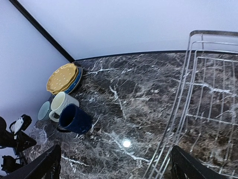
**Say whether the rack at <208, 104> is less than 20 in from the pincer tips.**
Yes.

